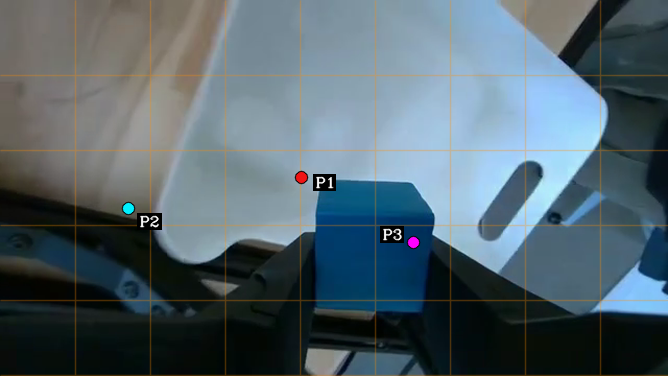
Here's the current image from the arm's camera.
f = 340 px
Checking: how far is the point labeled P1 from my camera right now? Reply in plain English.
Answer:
Looks like 22 cm.
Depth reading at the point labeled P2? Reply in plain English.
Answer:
Approximately 19 cm.
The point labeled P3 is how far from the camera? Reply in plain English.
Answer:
9 cm from the camera.
